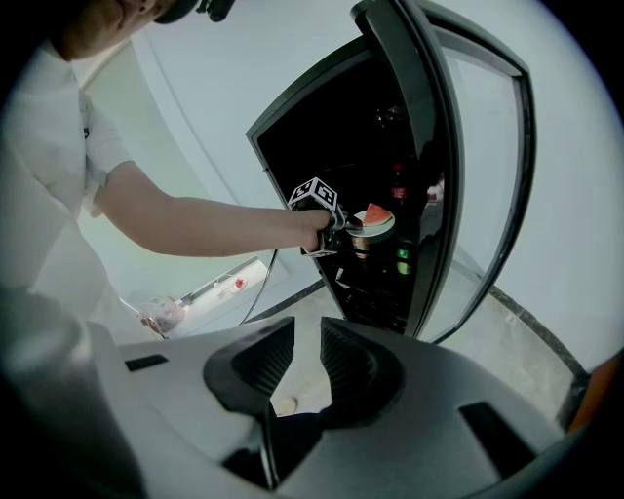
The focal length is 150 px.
What depth does the camera see the plate at pixel 378,232 at? Maybe 39.5 cm.
What depth does the camera see the surface at 406,342 at? Approximately 6.1 cm.
How far does the camera sit from the surface at 245,145? The surface at 245,145 sits about 58.1 cm away.
From where this photo was taken, how far away is the surface at 300,202? It's 29.9 cm away.
At what distance from the camera does the surface at 260,265 appear? Somewhere near 107.0 cm.
